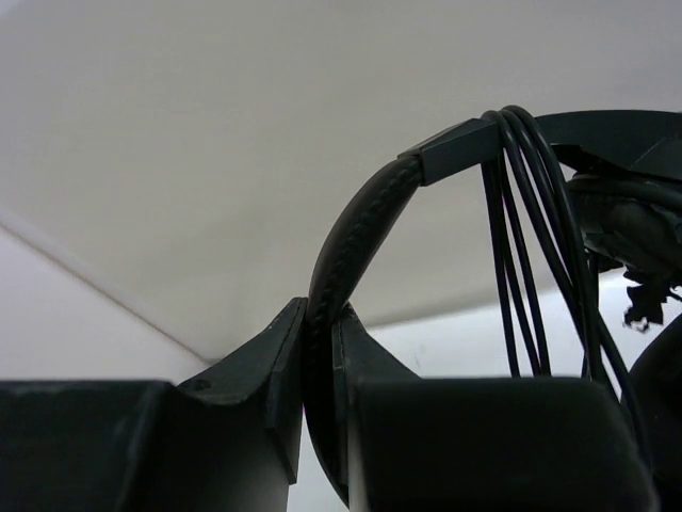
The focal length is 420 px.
Need depth of the headband at (357, 228) from the camera. Reply in plain English.

0.12 m from the camera.

What's the 3D distance the headband at (357, 228) to the spot at pixel (150, 106)? Reply in plain English.

~0.32 m

Guess how far the spot at pixel (192, 261) is from the lens. Reply in plain English.

It's roughly 0.54 m from the lens.

From where the camera stands, is the spot at pixel (130, 330) or the spot at pixel (150, 106) closer? Reply in plain English.

The spot at pixel (150, 106) is in front.

Tell me the distance from the camera to the spot at pixel (394, 292). Reply in plain English.

Estimated at 0.60 m.

